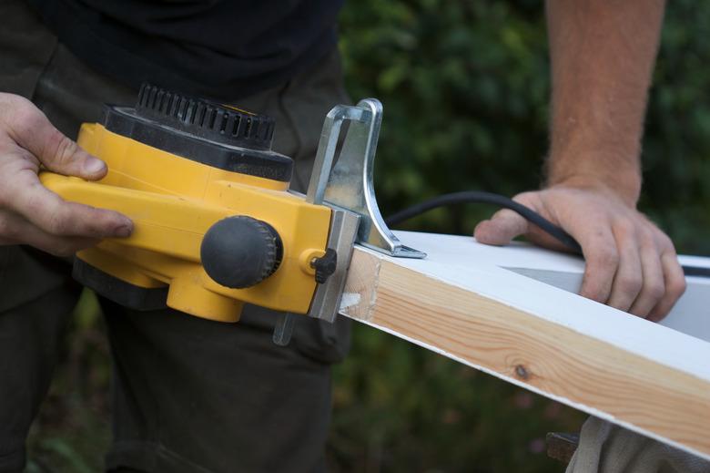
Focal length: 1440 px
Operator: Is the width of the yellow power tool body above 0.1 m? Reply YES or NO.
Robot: YES
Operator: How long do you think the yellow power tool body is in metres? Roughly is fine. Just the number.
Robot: 0.3
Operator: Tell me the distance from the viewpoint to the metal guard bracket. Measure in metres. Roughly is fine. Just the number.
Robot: 1.2
